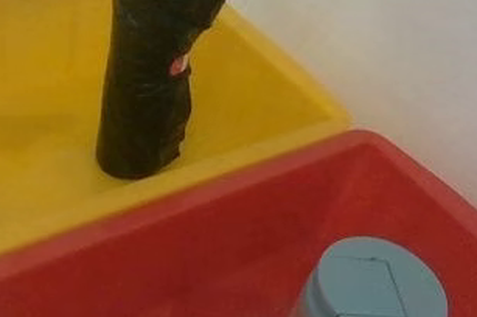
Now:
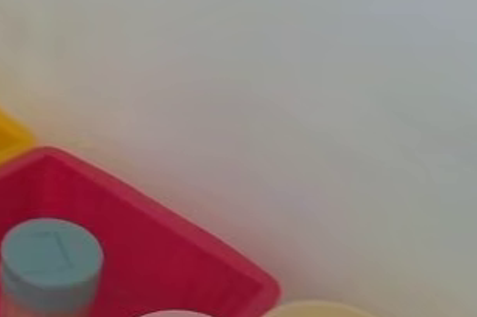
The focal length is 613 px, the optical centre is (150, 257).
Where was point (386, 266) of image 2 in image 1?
out of view
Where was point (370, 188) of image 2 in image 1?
out of view
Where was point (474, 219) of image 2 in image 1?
out of view
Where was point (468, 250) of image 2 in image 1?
out of view
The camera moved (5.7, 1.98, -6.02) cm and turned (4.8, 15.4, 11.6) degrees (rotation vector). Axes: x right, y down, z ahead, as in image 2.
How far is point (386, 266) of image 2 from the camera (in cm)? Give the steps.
In image 1: out of view, so can't triangulate
Estimated depth ≈ 37.1 cm
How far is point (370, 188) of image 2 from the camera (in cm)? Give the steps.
In image 1: out of view, so can't triangulate
Estimated depth ≈ 35.7 cm
